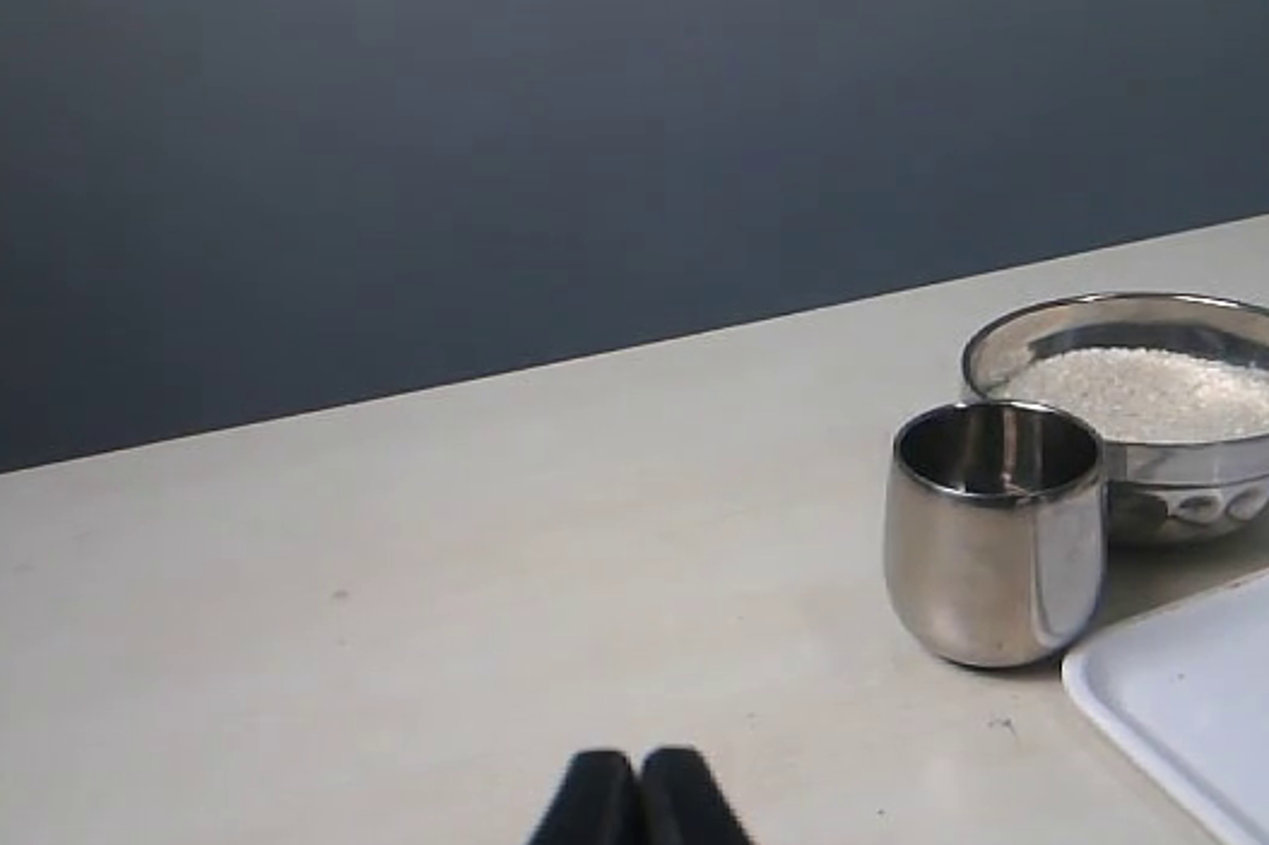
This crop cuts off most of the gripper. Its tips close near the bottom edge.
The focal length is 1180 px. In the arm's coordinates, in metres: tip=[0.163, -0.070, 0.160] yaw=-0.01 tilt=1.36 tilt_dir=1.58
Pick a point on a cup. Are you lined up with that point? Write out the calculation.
Cup: at (993, 533)
Going straight down, the gripper lands: below the image
Gap right in the image ≈ 0.112 m
Gap up in the image ≈ 0.252 m
Image right, in the arm's axes = (cos(yaw), sin(yaw)) = (cos(-0.01), sin(-0.01)) = (1.000, -0.010)
Image up, in the arm's axes = (-sin(yaw), cos(yaw)) = (0.010, 1.000)
Move = gap right × image right + gap up × image up = 0.112 × (1.000, -0.010) + 0.252 × (0.010, 1.000) = (0.115, 0.251) m
New position = tip + move = (0.163, -0.070) + (0.115, 0.251) = (0.278, 0.181) m
Length of the move = √(0.115² + 0.251²) = 0.276 m
Lined up (within 0.02 m)? 0.276 ≥ 0.02, so no
